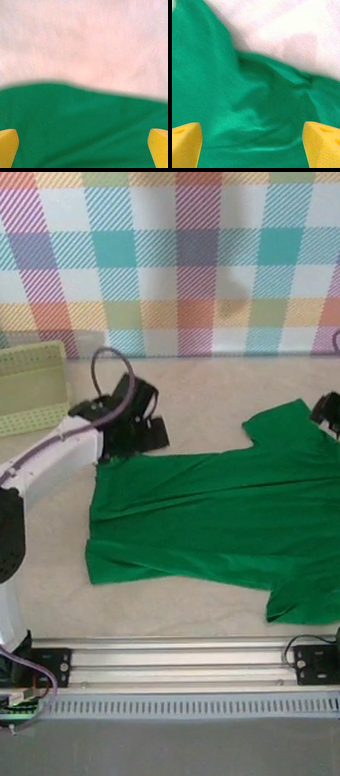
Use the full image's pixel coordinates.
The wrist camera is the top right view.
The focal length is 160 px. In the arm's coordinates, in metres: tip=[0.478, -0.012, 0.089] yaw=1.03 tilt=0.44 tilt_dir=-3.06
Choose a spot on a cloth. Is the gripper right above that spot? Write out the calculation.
Cloth: at (201, 73)
Where the gripper would land: (270, 97)
Error right in the image ≈ -0.076 m
Error up in the image ≈ 0.022 m
Image right, in the arm's axes = (cos(yaw), sin(yaw)) = (cos(1.03), sin(1.03)) = (0.515, 0.857)
Image up, in the arm's axes = (-sin(yaw), cos(yaw)) = (-0.857, 0.515)
Move = error right * image right + error up * image up = -0.076 * (0.515, 0.857) + 0.022 * (-0.857, 0.515) = (-0.058, -0.054) m
Goal = tip + move = (0.478, -0.012) + (-0.058, -0.054) = (0.420, -0.066) m
Length of the move = sqrt((-0.058)^2 + (-0.054)^2) = 0.079 m
Lined up (within 0.02 m)? 0.079 >= 0.02, so no
